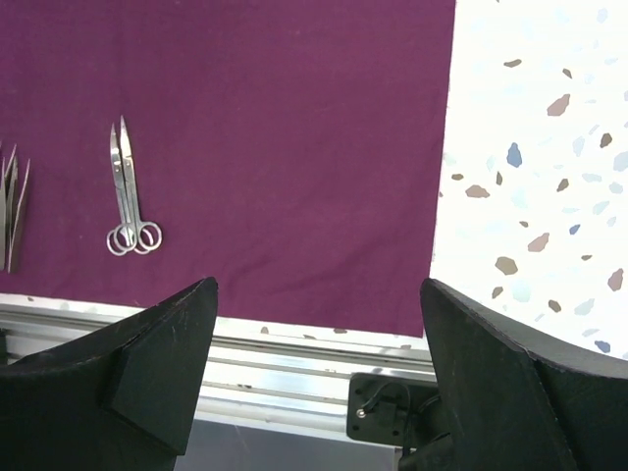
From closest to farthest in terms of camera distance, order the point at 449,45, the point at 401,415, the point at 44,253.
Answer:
the point at 449,45, the point at 401,415, the point at 44,253

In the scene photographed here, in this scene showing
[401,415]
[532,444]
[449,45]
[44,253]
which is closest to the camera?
[532,444]

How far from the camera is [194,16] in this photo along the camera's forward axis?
1.176 feet

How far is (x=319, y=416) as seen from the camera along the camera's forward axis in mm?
408

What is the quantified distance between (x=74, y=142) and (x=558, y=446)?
46.8 centimetres

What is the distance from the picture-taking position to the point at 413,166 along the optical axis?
1.151ft

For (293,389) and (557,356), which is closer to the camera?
(557,356)

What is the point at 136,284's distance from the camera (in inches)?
16.27

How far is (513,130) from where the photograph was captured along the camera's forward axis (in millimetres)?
335

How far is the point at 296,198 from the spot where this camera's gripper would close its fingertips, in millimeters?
231

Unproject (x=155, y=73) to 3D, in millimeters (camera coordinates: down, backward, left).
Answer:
(-164, -373, 162)

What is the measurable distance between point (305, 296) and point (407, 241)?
11.4 centimetres

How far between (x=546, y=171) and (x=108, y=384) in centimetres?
36.6

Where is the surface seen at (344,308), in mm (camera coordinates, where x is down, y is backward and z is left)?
(66, -383, -23)

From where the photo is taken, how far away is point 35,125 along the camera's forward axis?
0.40 m

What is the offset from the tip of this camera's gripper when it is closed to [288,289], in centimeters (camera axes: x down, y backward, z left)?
(3.0, -23.8, 3.1)

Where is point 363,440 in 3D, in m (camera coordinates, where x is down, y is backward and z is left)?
(0.203, -0.393, -0.043)

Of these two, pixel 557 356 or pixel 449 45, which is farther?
pixel 449 45

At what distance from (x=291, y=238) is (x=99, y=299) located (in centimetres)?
23.2

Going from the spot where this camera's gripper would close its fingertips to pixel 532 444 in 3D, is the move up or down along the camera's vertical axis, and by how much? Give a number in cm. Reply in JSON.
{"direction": "down", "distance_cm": 2.0}

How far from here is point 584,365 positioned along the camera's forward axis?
2.60 inches

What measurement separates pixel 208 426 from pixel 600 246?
43.5cm

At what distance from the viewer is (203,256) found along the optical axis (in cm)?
39.6

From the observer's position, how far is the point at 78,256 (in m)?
0.42

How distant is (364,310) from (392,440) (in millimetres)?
137

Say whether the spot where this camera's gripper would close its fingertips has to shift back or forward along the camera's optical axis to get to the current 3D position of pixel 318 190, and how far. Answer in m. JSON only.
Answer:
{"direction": "forward", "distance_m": 0.218}

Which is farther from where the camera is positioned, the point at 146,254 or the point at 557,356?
the point at 146,254
